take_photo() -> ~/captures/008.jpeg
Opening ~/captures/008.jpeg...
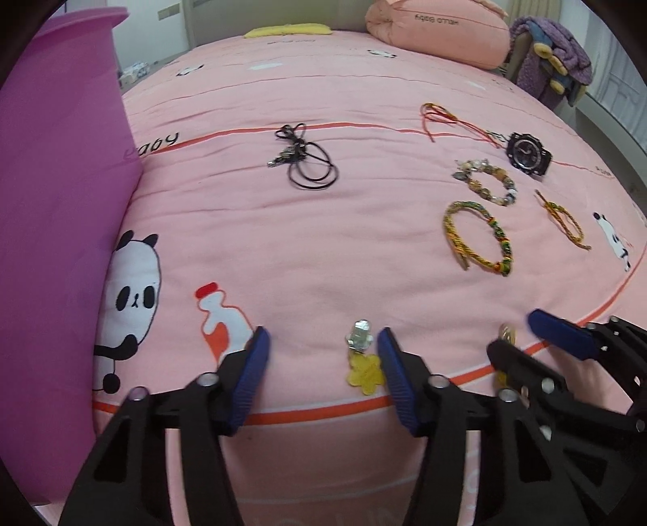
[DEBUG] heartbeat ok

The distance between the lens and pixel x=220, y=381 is 3.0 inches.
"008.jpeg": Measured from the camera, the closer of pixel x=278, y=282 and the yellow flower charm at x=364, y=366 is the yellow flower charm at x=364, y=366.
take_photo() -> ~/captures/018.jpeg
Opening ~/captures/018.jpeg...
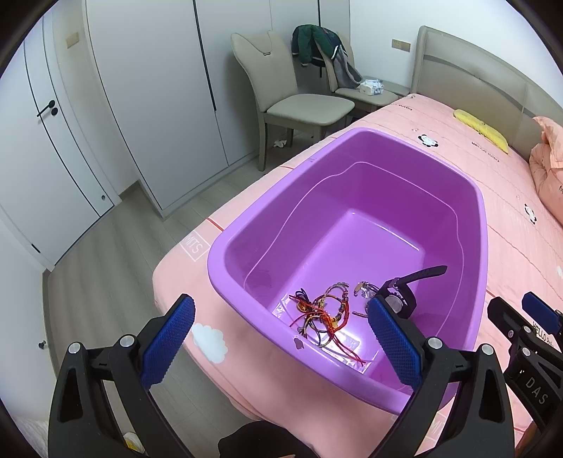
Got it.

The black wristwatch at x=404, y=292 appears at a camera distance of 10.3 inches.
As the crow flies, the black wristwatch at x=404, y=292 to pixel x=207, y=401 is 31.6 inches.
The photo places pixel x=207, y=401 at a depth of 24.1 inches.
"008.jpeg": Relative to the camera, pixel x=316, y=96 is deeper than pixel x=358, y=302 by 6.0 inches.
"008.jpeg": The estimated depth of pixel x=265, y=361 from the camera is 4.1 inches.
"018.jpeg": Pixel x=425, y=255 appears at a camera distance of 14.4 inches.
